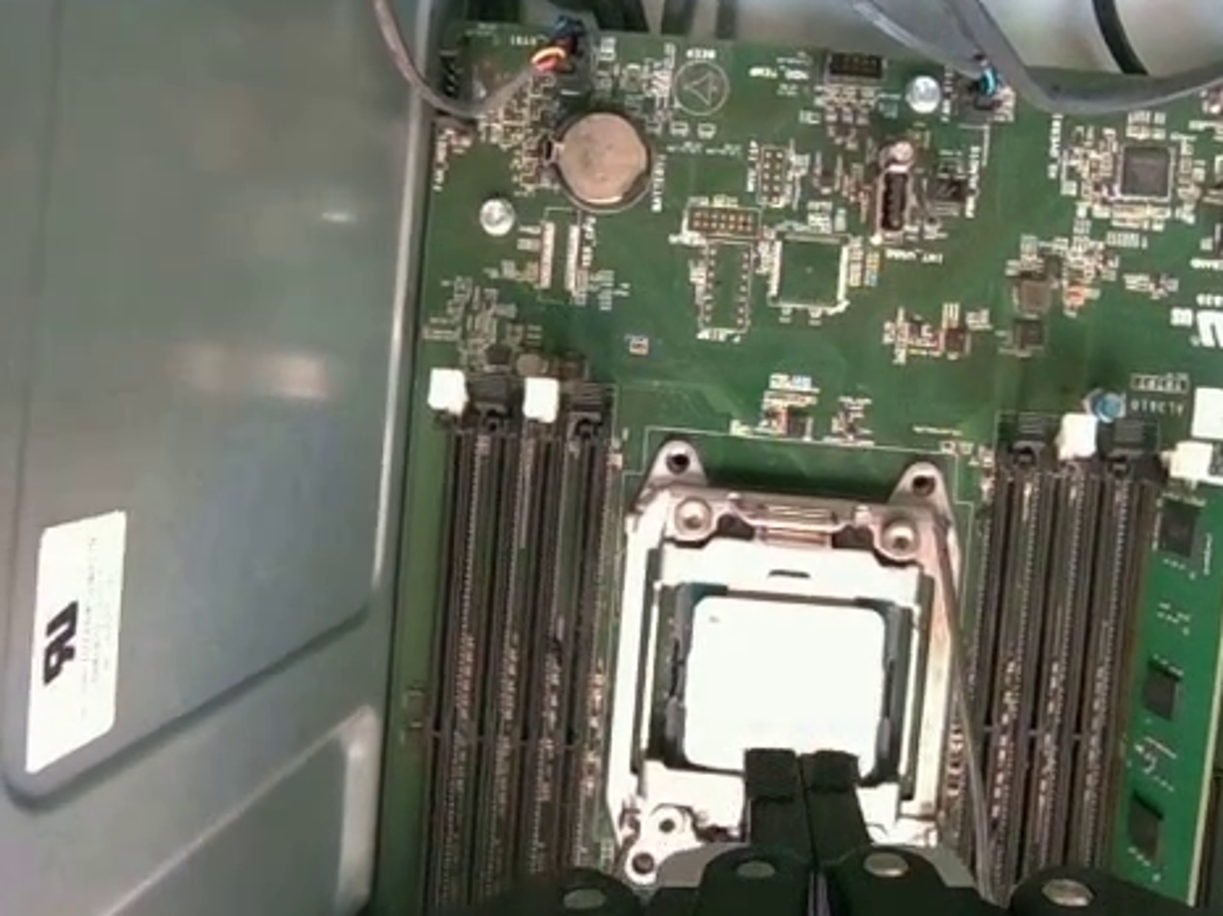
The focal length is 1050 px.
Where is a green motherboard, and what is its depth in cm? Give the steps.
Pixel: (1158, 339)
Endpoints: (980, 853), (1015, 106)
Apparent size = √((1015 − 980)² + (853 − 106)²) = 748 px
Real size ≈ 17.0 cm
Distance from the camera = focal length × real size ÷ apparent size = 1050 × 17.0 ÷ 748 = 23.9 cm
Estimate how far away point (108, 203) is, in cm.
12.9
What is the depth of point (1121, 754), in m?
0.232
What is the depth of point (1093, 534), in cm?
23.2
